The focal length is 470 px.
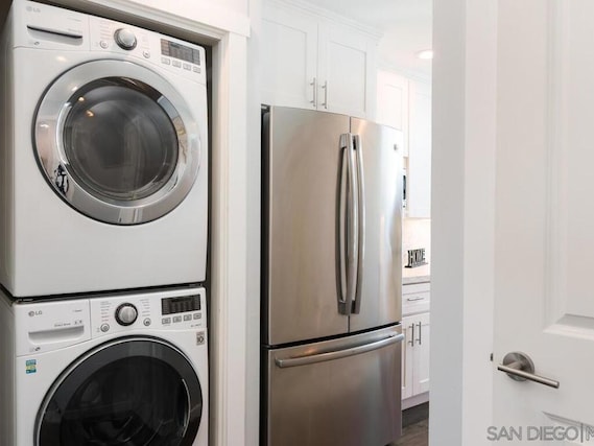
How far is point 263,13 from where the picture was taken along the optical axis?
7.90ft

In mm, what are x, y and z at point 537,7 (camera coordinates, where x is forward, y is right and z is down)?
(1008, 508, -455)

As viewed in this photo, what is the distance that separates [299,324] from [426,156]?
2.30m

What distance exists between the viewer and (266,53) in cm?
243

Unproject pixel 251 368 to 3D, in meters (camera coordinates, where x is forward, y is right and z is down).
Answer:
(1.84, -0.18, 0.56)

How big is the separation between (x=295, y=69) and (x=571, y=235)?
74.5 inches

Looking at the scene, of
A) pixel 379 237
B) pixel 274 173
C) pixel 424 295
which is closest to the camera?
pixel 274 173

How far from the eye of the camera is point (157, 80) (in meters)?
1.56

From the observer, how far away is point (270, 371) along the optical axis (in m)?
2.02

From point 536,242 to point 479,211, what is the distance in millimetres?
190

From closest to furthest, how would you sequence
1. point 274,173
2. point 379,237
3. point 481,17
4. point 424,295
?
point 481,17 → point 274,173 → point 379,237 → point 424,295

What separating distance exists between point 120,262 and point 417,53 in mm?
2694

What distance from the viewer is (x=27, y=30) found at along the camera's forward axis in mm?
1348

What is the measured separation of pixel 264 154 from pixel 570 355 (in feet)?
4.71

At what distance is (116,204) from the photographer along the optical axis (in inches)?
58.7

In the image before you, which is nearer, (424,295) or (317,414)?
(317,414)

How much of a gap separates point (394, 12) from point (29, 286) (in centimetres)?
232

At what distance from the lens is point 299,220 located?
6.92ft

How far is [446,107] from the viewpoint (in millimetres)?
1359

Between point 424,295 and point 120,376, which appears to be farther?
point 424,295

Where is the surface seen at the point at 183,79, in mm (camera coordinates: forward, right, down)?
(1630, -392, -493)

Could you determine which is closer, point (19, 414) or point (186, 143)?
point (19, 414)

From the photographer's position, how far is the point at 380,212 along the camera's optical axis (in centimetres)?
245
